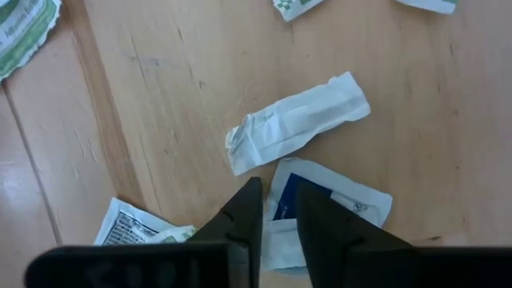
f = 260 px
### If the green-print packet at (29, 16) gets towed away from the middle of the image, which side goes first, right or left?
left

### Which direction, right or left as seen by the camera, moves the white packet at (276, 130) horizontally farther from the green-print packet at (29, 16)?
right

